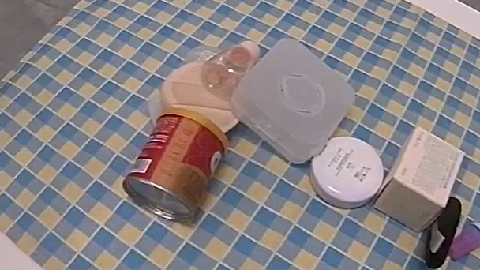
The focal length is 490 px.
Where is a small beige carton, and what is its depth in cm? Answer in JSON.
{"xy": [419, 180], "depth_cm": 31.5}
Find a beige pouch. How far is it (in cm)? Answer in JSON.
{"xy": [195, 90], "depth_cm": 37.2}
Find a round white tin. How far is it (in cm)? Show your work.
Location: (346, 171)
Edges: (320, 151), (374, 196)
Span in the image = √((374 - 320)² + (196 - 151)²) = 70 px
Actual span ≈ 5.4 cm
Depth = focal length · actual span / span in the image = 490 · 5.4 / 70 = 37.8 cm
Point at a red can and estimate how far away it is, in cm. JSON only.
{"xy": [178, 163], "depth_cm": 32.4}
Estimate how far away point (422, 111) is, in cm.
40.9
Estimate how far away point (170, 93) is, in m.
0.359
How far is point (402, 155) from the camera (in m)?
0.329
